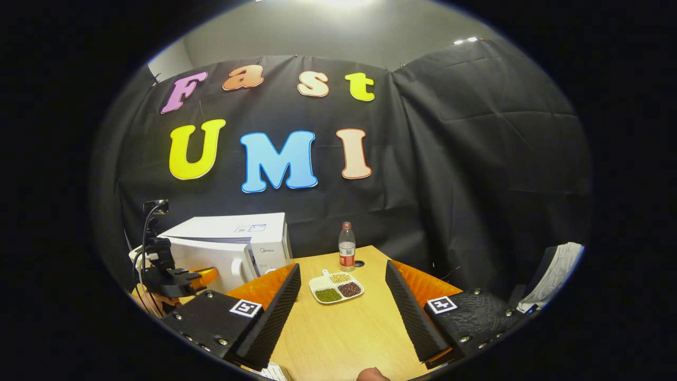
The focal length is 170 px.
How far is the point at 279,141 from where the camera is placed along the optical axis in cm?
70.8

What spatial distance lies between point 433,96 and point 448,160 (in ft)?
1.44

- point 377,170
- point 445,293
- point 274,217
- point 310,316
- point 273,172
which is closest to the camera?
point 445,293

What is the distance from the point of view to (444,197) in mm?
742

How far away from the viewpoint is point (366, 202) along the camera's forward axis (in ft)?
2.83

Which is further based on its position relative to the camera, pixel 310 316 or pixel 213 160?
pixel 213 160

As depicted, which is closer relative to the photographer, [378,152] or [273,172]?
[273,172]

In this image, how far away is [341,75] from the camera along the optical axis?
2.658 feet

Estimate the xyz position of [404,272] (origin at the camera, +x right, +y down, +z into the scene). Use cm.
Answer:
(5.2, 7.3, 11.7)

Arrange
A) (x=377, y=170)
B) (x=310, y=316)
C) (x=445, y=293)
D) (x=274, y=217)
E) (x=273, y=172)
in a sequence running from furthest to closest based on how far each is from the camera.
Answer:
(x=377, y=170) → (x=273, y=172) → (x=274, y=217) → (x=310, y=316) → (x=445, y=293)

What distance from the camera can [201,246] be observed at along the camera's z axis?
27.2cm

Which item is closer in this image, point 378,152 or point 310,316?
point 310,316

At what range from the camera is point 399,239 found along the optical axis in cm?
87.2

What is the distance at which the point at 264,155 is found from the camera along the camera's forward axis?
68.8 centimetres

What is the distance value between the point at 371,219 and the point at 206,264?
76.3 centimetres

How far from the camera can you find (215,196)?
60.5 centimetres

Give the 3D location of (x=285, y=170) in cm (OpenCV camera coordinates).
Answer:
(-24.6, -12.2, 73.0)

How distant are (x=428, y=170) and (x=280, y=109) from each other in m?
0.84

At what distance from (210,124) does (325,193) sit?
2.307 ft

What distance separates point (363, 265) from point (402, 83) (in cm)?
125.3

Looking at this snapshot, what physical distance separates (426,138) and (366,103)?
42.1 cm

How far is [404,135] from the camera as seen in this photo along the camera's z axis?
34.96 inches

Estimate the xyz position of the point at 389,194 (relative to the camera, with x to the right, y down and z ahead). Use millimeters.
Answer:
(261, 3, 875)
